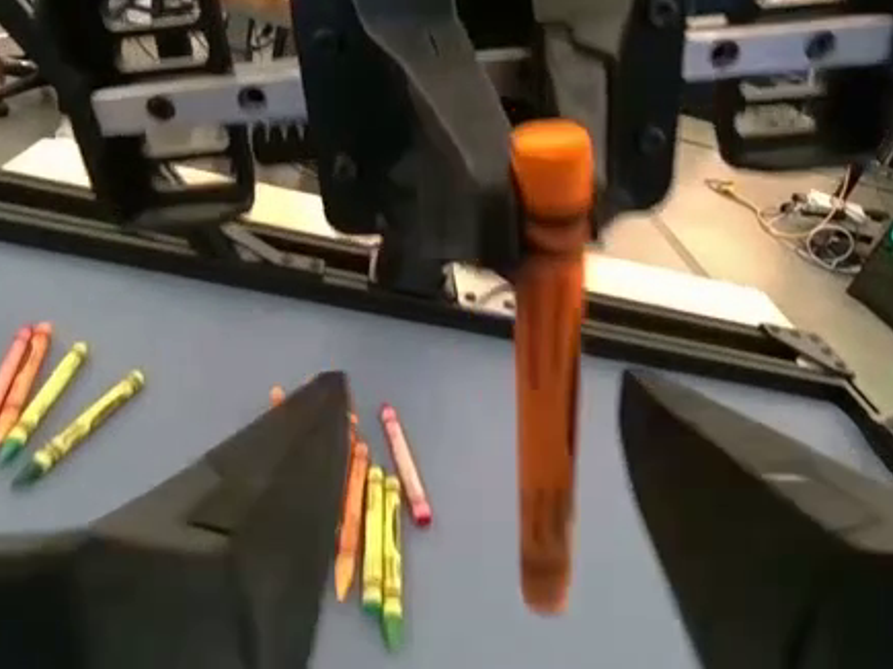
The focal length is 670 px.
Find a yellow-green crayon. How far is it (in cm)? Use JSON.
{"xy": [85, 423], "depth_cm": 32.9}
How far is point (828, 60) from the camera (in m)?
0.143
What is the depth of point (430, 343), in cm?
47.7
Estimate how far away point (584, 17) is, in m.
0.113
